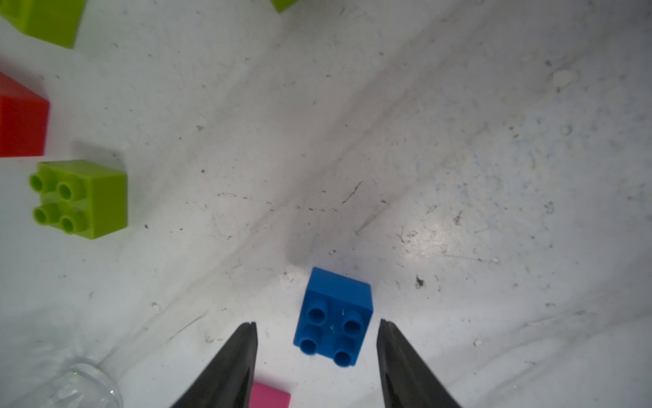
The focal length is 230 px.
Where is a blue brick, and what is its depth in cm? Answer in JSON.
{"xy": [336, 308], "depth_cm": 10.5}
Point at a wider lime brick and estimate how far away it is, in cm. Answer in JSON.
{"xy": [80, 189], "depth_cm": 11.3}
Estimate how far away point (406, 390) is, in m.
0.07
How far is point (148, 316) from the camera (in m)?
0.15
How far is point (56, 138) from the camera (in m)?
0.13
